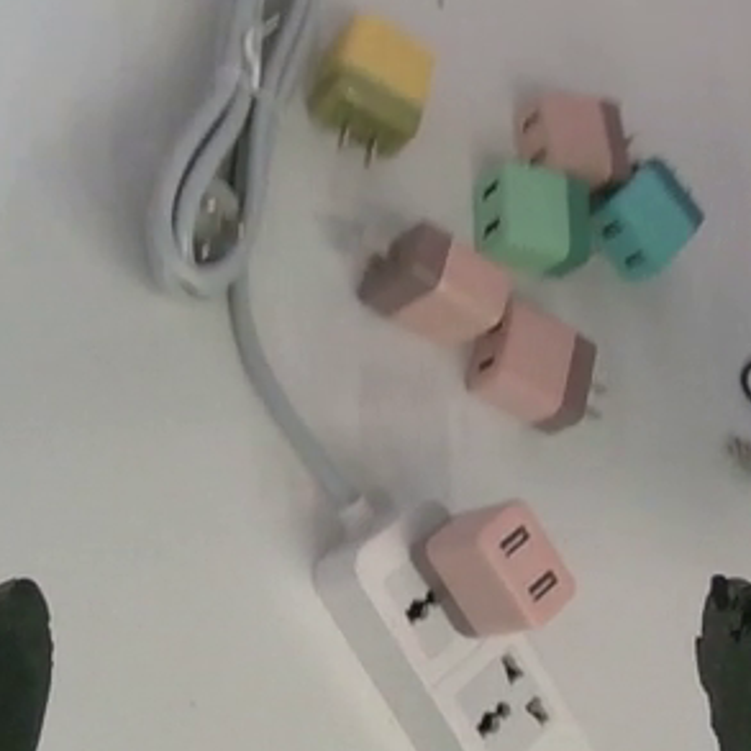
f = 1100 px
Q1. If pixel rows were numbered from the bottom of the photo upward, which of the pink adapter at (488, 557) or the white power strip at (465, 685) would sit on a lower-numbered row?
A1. the white power strip

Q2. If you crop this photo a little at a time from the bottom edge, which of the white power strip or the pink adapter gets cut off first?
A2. the white power strip

